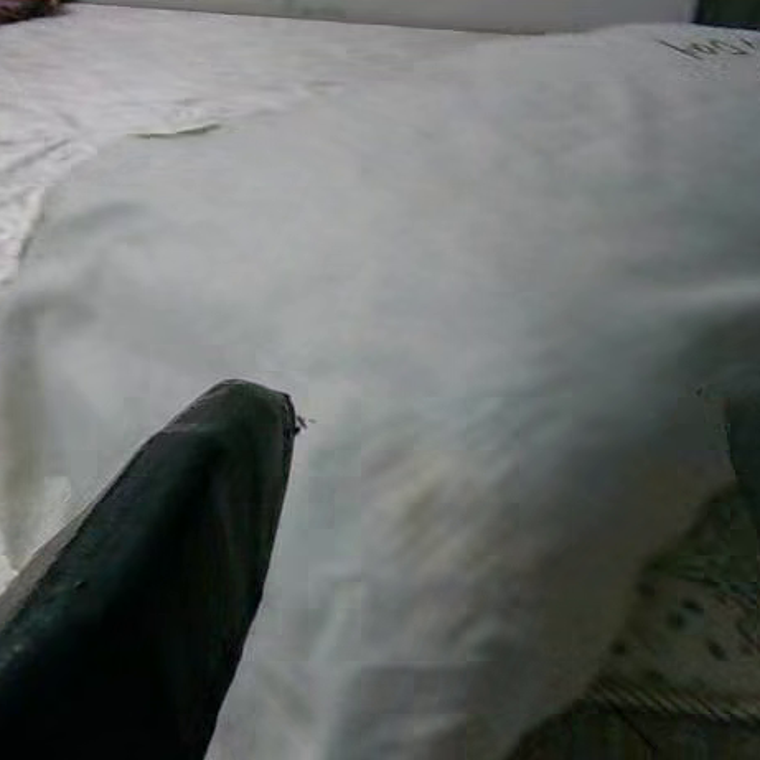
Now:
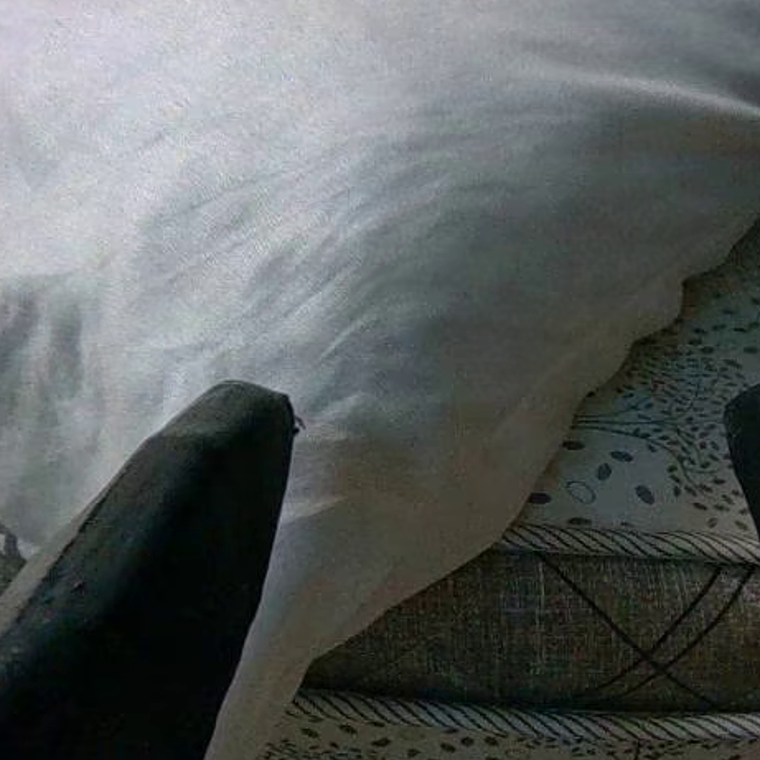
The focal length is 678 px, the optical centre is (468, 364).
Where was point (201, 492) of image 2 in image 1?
on the gripper
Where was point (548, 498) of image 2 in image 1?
[626, 649]
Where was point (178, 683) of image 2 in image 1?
on the gripper
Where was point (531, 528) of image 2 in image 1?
[610, 683]
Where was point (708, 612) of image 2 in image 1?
out of view
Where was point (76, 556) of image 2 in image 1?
on the gripper
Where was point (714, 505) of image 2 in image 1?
out of view
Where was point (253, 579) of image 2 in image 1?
on the gripper
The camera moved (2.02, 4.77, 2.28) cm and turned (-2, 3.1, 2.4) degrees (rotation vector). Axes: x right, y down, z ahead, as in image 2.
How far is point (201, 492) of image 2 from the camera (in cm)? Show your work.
Match in image 1: it moves with the camera, so can't triangulate
Depth ≈ 7.0 cm
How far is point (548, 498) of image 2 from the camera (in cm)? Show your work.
Match in image 1: (626, 649)
Lens distortion: small
With the camera's turn undone = (626, 649) rotated by (2, -3.1, -2.4) degrees = (597, 613)
Parallax in y = 613 - 498 = 115 px
Pixels from centre = 613 - 364 = 249 px
Depth = (focal length * move down - pixels from centre * move ahead) / parallax = (678 * 4.77 - 249 * 2.28) / 115 = (3234.06 - 567.72) / 115 = 2666.34 / 115 = 23.2 cm
